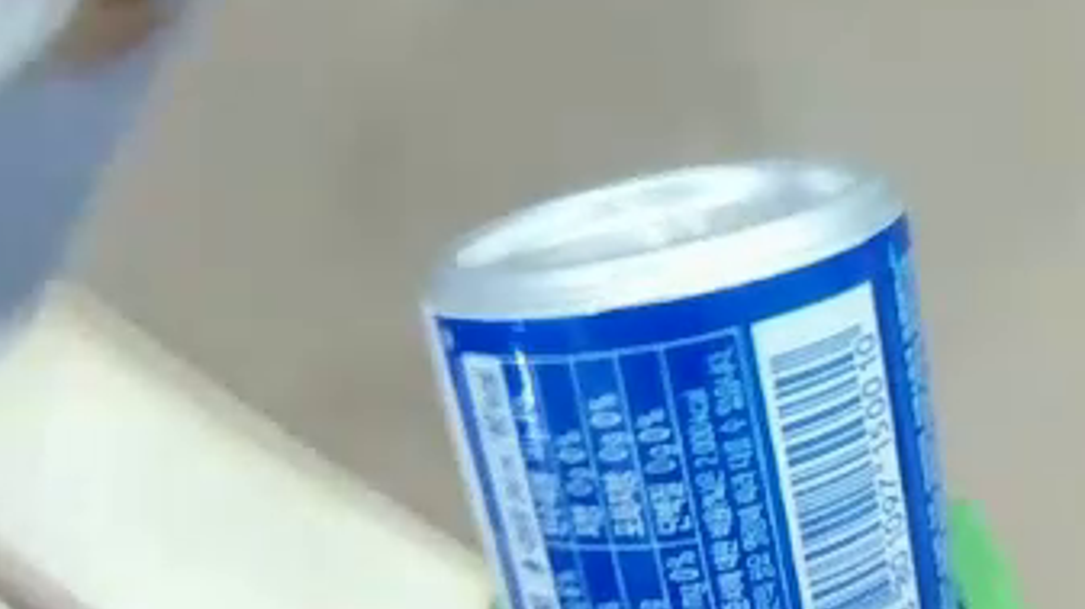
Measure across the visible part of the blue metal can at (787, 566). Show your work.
Physical size: about 4.6 cm
Opposite edges: (504, 605), (947, 545)
Size in the image = sqrt((947 - 504)^2 + (605 - 545)^2) = 447 px
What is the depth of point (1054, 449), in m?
0.51
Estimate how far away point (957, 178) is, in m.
0.49
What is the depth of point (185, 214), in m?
0.45
